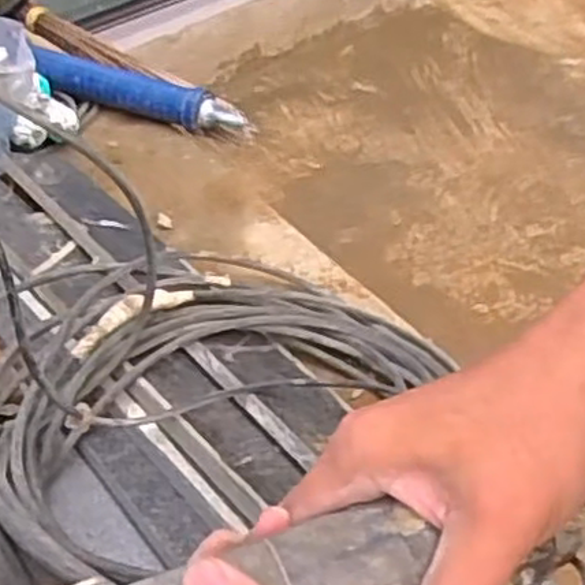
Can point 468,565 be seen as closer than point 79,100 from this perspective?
Yes

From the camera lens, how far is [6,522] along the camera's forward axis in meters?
0.594

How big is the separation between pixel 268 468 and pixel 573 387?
0.485m

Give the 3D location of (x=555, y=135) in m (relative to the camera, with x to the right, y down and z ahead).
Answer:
(0.680, -0.400, 2.244)

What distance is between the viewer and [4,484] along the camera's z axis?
0.636 meters

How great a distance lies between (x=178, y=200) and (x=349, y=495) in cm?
87.7

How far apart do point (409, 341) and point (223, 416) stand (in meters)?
0.212

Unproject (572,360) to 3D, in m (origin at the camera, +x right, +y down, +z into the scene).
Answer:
(0.096, 0.023, 0.295)

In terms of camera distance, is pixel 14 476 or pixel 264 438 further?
pixel 264 438

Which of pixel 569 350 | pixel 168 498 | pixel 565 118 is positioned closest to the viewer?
pixel 569 350

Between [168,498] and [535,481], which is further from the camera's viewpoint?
[168,498]

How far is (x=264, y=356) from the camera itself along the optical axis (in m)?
0.877

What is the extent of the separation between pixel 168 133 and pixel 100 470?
0.631m

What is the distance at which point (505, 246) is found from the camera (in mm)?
1934

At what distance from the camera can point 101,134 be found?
1270 millimetres

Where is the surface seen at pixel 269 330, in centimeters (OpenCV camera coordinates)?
(-2.2, 3.9, 88.4)

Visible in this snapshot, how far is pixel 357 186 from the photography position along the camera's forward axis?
7.145ft

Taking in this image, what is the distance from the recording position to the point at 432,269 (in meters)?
1.899

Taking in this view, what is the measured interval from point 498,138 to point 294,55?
0.714 meters

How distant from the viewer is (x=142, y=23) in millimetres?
2358

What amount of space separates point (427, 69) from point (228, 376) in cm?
195.4

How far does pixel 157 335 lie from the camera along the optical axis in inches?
32.93

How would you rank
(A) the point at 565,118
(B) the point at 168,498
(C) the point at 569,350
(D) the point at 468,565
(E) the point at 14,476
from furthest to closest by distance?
(A) the point at 565,118
(B) the point at 168,498
(E) the point at 14,476
(C) the point at 569,350
(D) the point at 468,565
